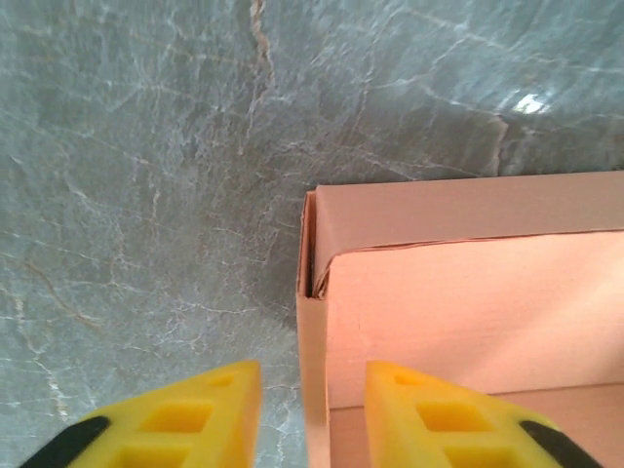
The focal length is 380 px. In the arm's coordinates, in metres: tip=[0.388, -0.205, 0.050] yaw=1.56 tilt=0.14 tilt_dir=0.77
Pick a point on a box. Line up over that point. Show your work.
Box: pixel (480, 283)
Going straight down, the gripper lands at: (312, 376)
Offset right in the image ~ 0.057 m
Offset up in the image ~ 0.000 m
Image right, in the arm's axes = (cos(yaw), sin(yaw)) = (cos(1.56), sin(1.56)) = (0.011, 1.000)
Image up, in the arm's axes = (-sin(yaw), cos(yaw)) = (-1.000, 0.011)
Move = offset right * image right + offset up * image up = 0.057 * (0.011, 1.000) + 0.000 * (-1.000, 0.011) = (0.001, 0.057) m
Goal = tip + move = (0.388, -0.205) + (0.001, 0.057) = (0.389, -0.148) m
Distance to move = sqrt(0.001**2 + 0.057**2) = 0.057 m
Lined up before moving (within 0.02 m)? 0.057 >= 0.02, so no
